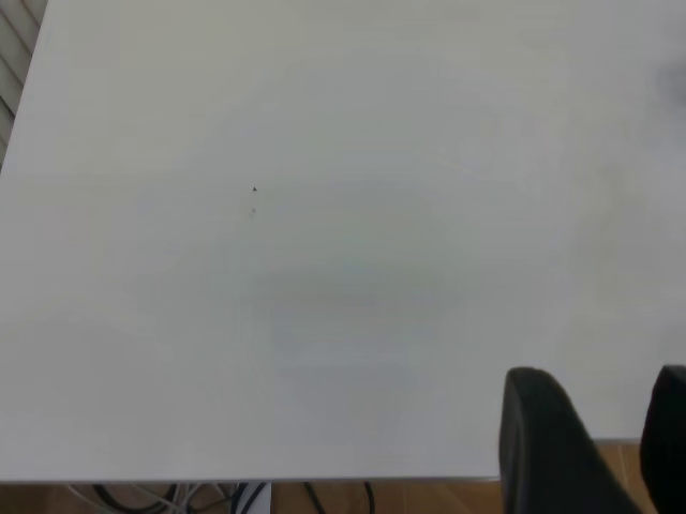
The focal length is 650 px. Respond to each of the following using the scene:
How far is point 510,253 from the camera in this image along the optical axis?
20.74 inches

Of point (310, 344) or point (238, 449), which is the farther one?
point (310, 344)

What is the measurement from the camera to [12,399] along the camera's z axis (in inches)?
19.10

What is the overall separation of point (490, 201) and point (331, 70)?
197mm

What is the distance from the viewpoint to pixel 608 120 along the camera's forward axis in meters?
0.581

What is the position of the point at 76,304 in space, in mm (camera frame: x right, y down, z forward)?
(-213, 31, 516)

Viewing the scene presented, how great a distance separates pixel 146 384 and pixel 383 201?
0.776ft

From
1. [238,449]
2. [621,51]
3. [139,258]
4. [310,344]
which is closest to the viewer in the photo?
[238,449]

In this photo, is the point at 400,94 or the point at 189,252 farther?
the point at 400,94

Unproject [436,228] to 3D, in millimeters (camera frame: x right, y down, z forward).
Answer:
(71, -30, 538)

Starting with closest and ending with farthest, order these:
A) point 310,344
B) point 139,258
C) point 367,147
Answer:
point 310,344 < point 139,258 < point 367,147

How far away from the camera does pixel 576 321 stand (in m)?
0.500

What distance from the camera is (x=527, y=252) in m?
0.527

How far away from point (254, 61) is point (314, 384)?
31.8 centimetres

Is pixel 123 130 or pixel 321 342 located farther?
pixel 123 130

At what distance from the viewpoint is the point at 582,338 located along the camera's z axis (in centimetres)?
49.4

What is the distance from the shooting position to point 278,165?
569 millimetres

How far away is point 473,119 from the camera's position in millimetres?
585

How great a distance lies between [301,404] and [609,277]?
257 millimetres

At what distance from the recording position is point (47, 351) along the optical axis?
1.642 ft

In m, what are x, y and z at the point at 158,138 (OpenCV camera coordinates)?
(-0.170, -0.112, 0.583)

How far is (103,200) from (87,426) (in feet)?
0.624
